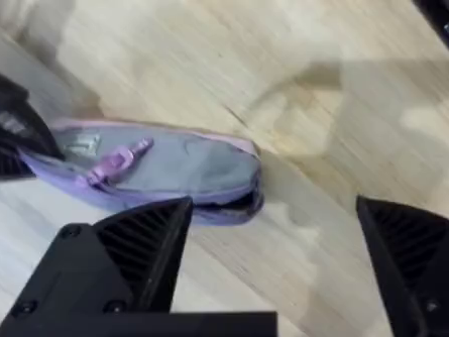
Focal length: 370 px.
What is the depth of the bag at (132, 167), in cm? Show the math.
Physical size ≈ 19.5 cm
Edge pixels: (20, 152), (259, 185)
Apparent size = sqrt((259 - 20)^2 + (185 - 152)^2) = 241 px
Depth = focal length * physical size / apparent size = 370 * 19.5 / 241 = 29.9 cm
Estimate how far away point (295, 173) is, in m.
0.376
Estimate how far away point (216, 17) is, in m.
0.348
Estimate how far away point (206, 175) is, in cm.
30.5
